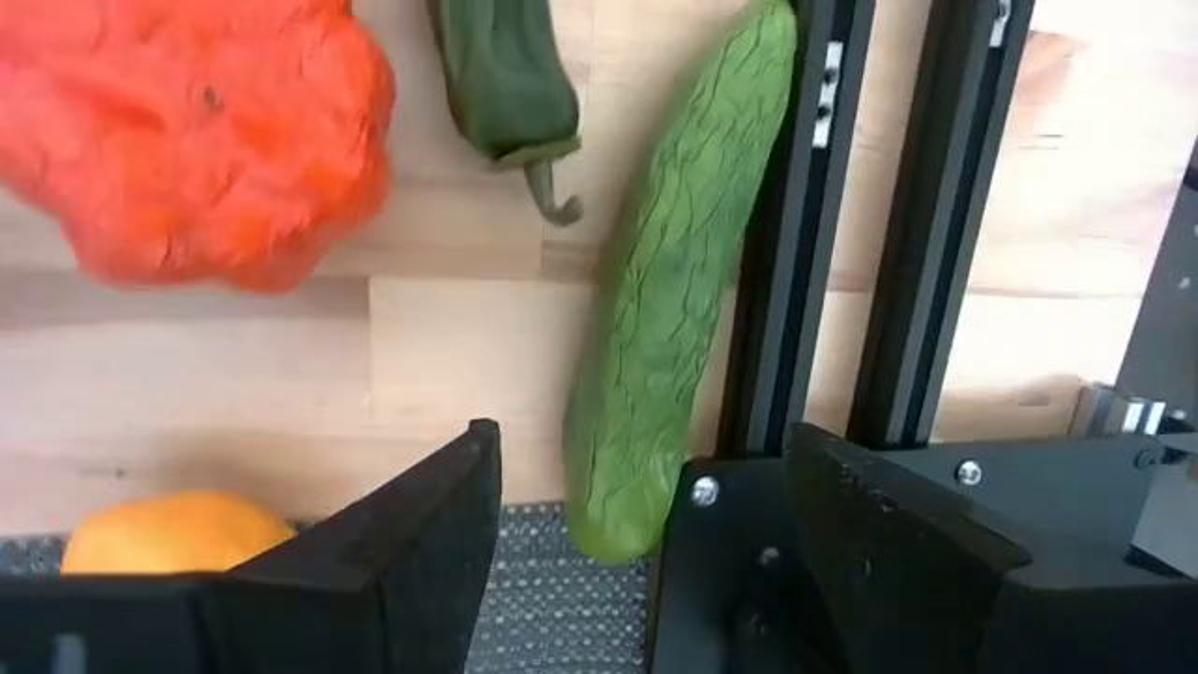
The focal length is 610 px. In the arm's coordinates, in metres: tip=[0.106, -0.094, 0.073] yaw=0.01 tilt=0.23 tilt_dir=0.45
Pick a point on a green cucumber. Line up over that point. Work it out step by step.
Green cucumber: pixel (672, 309)
Spot straight below the gripper: (568, 326)
Error right in the picture ≈ 0.025 m
Error up in the picture ≈ 0.011 m
Picture right, in the arm's axes = (cos(yaw), sin(yaw)) = (cos(0.01), sin(0.01)) = (1.000, 0.010)
Picture up, in the arm's axes = (-sin(yaw), cos(yaw)) = (-0.010, 1.000)
Move = error right × picture right + error up × picture up = 0.025 × (1.000, 0.010) + 0.011 × (-0.010, 1.000) = (0.025, 0.011) m
Goal = tip + move = (0.106, -0.094) + (0.025, 0.011) = (0.131, -0.083) m
Distance to move = √(0.025² + 0.011²) = 0.027 m
Lined up before moving (within 0.02 m)? 0.027 ≥ 0.02, so no
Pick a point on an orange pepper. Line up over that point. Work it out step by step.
Orange pepper: pixel (197, 135)
Spot straight below the gripper: (568, 326)
Error right in the picture ≈ -0.078 m
Error up in the picture ≈ 0.054 m
Picture right, in the arm's axes = (cos(yaw), sin(yaw)) = (cos(0.01), sin(0.01)) = (1.000, 0.010)
Picture up, in the arm's axes = (-sin(yaw), cos(yaw)) = (-0.010, 1.000)
Move = error right × picture right + error up × picture up = -0.078 × (1.000, 0.010) + 0.054 × (-0.010, 1.000) = (-0.079, 0.053) m
Goal = tip + move = (0.106, -0.094) + (-0.079, 0.053) = (0.027, -0.041) m
Distance to move = √((-0.079)² + 0.053²) = 0.095 m
Lined up before moving (within 0.02 m)? 0.095 ≥ 0.02, so no
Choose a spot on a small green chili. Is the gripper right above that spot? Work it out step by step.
Small green chili: pixel (500, 81)
Spot straight below the gripper: (568, 326)
Error right in the picture ≈ -0.021 m
Error up in the picture ≈ 0.068 m
Picture right, in the arm's axes = (cos(yaw), sin(yaw)) = (cos(0.01), sin(0.01)) = (1.000, 0.010)
Picture up, in the arm's axes = (-sin(yaw), cos(yaw)) = (-0.010, 1.000)
Move = error right × picture right + error up × picture up = -0.021 × (1.000, 0.010) + 0.068 × (-0.010, 1.000) = (-0.022, 0.068) m
Goal = tip + move = (0.106, -0.094) + (-0.022, 0.068) = (0.084, -0.026) m
Distance to move = √((-0.022)² + 0.068²) = 0.071 m
Lined up (within 0.02 m)? 0.071 ≥ 0.02, so no
